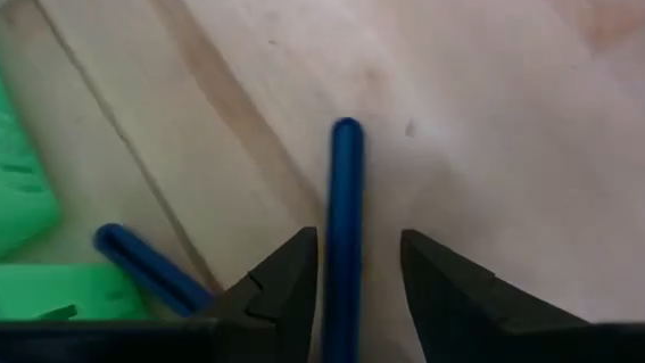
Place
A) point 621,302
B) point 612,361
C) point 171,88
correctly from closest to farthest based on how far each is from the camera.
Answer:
point 612,361 → point 621,302 → point 171,88

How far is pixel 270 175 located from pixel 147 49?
0.206 ft

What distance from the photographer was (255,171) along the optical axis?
0.389ft

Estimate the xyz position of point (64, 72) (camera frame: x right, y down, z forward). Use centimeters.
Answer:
(-9.4, -4.0, 13.3)

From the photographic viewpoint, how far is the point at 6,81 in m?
0.14

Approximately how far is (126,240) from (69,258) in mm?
34

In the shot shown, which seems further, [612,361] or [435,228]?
[435,228]

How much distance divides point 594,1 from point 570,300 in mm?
84

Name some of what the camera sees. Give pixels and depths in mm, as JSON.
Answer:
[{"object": "green basket", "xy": [0, 199], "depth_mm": 101}, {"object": "blue razor", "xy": [344, 245], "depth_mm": 102}]

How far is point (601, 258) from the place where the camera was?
99 millimetres

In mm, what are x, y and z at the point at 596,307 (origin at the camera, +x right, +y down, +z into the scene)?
(75, 35, 99)

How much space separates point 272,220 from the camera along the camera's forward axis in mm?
117

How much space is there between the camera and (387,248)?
11.0 centimetres

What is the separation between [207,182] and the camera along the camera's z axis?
12.1cm

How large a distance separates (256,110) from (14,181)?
74 millimetres

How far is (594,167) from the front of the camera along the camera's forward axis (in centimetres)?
10.0

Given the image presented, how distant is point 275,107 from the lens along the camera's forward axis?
118mm

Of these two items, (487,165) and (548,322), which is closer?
(548,322)
